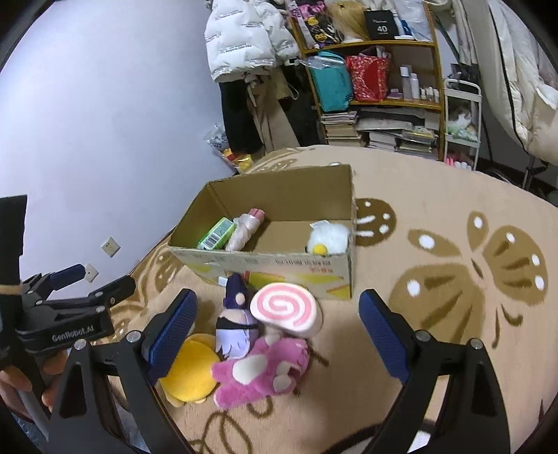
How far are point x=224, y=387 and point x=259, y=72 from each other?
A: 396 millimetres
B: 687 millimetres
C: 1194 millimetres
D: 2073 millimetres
C
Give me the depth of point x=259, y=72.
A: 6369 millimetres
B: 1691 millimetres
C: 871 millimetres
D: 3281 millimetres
C
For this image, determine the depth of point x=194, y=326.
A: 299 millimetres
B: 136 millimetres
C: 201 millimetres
A
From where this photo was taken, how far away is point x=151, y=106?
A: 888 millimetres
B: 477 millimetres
A
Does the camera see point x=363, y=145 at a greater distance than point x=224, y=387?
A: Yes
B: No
A
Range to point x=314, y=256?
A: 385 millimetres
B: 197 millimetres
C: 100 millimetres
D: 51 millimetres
B
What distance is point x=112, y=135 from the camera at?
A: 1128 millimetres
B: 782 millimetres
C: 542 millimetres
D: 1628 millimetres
B
